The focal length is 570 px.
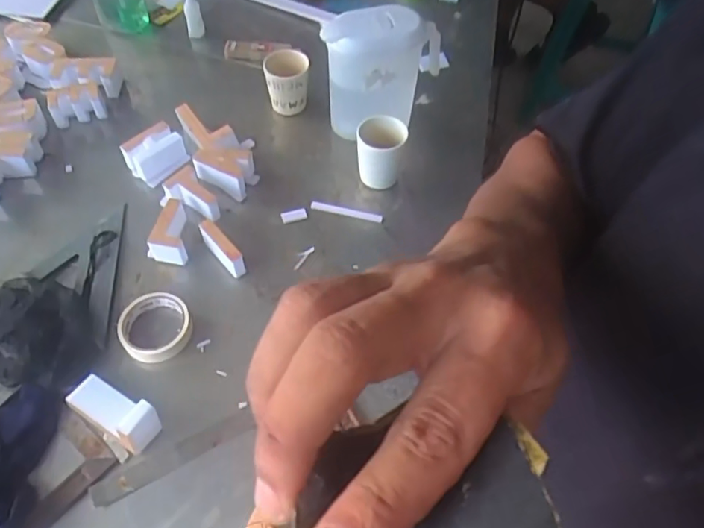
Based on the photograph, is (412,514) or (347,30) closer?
(412,514)

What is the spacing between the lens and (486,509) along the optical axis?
5.72 inches

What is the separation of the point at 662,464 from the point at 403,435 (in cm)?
15.8

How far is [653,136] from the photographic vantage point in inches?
11.63

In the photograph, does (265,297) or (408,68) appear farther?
(408,68)

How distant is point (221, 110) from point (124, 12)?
0.936 ft

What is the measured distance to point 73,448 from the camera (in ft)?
2.14

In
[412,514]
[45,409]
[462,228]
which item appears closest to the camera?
[412,514]

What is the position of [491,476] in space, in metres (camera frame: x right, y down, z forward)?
(0.036, 0.056, 0.152)

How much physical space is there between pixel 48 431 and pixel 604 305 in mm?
634

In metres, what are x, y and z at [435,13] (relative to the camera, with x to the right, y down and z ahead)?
(0.159, -0.485, 1.120)

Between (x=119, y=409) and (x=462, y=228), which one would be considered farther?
(x=119, y=409)

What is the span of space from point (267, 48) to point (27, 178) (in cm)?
49.4

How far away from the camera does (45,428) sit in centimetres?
65.9

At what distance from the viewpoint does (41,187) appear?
3.107ft

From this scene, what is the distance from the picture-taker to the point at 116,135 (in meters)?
1.04

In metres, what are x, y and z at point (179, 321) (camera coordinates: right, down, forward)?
(-0.236, 0.078, 0.769)

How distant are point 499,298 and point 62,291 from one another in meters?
0.72

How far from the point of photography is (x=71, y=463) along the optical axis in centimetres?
64.2

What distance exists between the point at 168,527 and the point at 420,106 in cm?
75.9

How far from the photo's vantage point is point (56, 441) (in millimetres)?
655

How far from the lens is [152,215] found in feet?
3.01

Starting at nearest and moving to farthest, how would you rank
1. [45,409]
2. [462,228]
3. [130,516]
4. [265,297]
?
[462,228]
[130,516]
[45,409]
[265,297]
